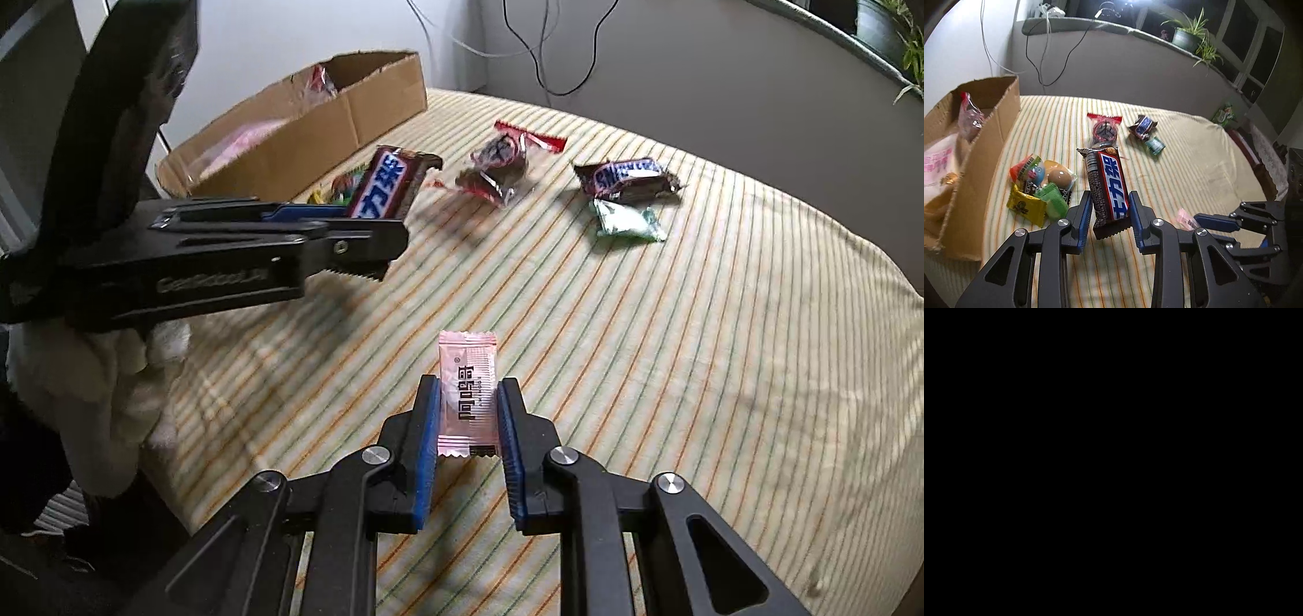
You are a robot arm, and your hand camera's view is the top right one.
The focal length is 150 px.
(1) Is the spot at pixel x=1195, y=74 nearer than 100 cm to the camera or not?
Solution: Yep
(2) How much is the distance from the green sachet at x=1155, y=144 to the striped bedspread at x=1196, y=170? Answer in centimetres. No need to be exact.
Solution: 9
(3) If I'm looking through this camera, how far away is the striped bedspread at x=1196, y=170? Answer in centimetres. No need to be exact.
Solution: 22
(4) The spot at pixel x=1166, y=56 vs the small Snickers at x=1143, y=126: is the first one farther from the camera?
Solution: Yep
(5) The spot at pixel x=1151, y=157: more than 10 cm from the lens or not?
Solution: Yep
